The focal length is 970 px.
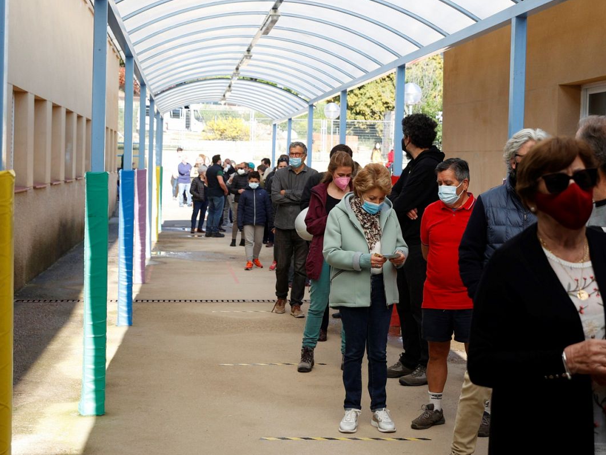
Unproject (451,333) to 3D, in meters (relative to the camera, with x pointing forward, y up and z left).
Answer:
(5.65, -0.62, -0.87)

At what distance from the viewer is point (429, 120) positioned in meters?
6.92

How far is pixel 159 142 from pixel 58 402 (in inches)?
869

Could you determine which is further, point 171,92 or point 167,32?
point 171,92

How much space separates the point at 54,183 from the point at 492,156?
7.29m

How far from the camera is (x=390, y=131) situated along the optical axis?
4641 cm

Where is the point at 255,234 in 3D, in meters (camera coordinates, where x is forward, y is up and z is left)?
(15.25, -0.10, 0.74)

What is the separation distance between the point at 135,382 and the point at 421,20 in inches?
218

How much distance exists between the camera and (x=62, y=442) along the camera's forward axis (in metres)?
5.62

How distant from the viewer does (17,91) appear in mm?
12812

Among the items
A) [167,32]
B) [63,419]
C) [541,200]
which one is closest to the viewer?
[541,200]

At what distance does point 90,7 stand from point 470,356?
19.0m

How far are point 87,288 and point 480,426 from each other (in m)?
2.59

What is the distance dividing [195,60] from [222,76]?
3748mm

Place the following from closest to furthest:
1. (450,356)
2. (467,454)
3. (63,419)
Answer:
(467,454), (63,419), (450,356)

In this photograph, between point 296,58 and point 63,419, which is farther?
point 296,58

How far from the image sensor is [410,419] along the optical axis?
6.23m

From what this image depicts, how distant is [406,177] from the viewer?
22.8 feet

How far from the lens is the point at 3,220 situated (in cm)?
368

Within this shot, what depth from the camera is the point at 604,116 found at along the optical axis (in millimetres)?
3071

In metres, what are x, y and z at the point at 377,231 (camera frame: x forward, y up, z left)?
(5.98, -0.03, -0.46)

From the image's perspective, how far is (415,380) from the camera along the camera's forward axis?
23.7 ft

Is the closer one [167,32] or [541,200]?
[541,200]
